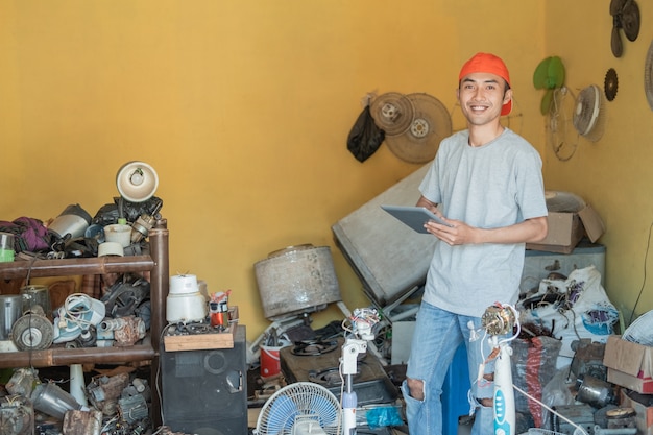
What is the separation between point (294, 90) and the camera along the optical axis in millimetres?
5855

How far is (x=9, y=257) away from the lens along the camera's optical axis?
3.71 m

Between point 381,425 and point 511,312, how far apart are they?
160 centimetres

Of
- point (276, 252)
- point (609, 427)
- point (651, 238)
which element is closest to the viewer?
point (609, 427)

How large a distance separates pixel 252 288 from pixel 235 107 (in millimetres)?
1440

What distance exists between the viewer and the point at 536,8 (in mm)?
6008

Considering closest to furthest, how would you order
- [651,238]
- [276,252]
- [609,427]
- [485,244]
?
[485,244], [609,427], [651,238], [276,252]

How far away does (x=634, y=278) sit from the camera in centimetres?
457

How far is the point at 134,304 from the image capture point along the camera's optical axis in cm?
403

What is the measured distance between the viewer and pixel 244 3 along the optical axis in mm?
5754

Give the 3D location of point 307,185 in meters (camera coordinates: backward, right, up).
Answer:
(-5.92, -0.16, 0.26)

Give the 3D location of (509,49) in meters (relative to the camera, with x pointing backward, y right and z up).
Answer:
(-6.00, 1.49, 1.37)

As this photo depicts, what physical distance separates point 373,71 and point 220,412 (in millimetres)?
3363

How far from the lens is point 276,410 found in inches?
135

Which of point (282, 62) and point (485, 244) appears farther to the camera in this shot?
point (282, 62)

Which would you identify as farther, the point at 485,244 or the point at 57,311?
the point at 57,311

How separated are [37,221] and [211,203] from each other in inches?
69.5

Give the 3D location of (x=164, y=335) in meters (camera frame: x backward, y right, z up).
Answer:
(-3.47, -0.76, -0.56)

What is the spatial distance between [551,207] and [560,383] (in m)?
1.37

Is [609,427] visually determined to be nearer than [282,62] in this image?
Yes

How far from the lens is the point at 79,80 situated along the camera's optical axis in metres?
5.61

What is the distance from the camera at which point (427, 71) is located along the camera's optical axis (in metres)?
5.96

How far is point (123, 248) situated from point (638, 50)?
10.8 feet
